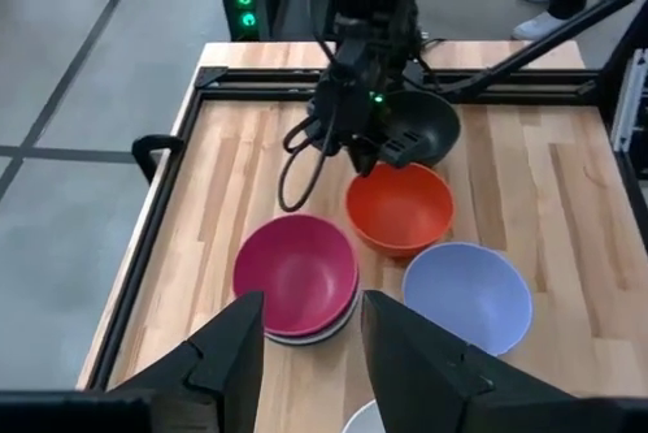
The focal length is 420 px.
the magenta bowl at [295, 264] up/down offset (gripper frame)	16.7 centimetres down
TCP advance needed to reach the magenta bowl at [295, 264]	41.3 centimetres
